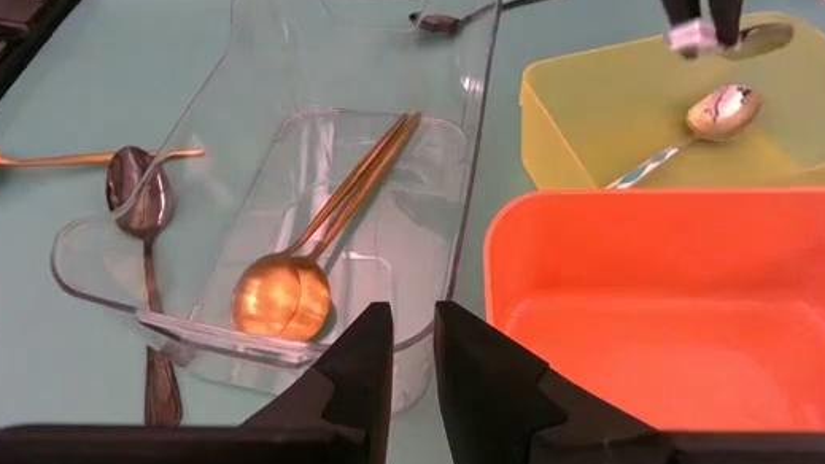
Query: What's the spacing between the jaw tips and the silver-bowled spoon at 722,108?
Result: 0.341 m
Query: Is the copper-gold spoon at 286,291 left or right of the robot hand?
Result: left
Query: Distance from the jaw tips to the copper-gold spoon at 286,291 along the approach axis?
Result: 0.156 m
